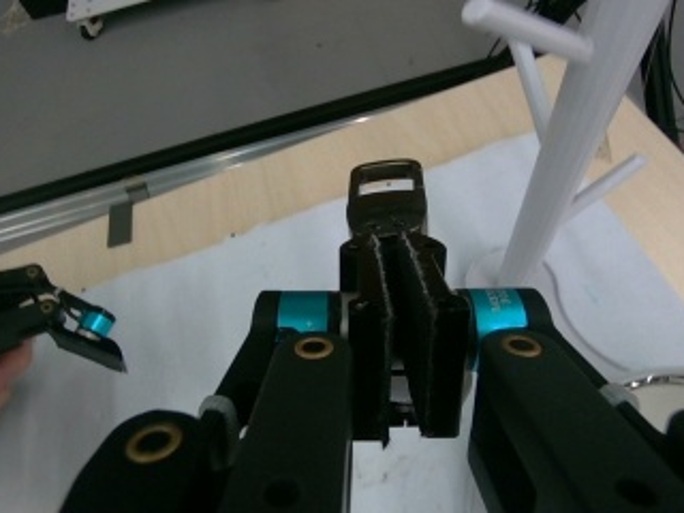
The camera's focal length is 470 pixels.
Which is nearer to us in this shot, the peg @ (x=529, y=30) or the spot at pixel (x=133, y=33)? The peg @ (x=529, y=30)
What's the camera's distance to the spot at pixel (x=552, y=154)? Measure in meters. 0.176m
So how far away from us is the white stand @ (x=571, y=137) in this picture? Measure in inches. 6.4in
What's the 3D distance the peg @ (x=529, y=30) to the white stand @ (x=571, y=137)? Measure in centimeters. 5.8cm
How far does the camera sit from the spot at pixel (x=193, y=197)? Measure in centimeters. 41.1cm
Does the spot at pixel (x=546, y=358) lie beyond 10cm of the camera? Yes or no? No
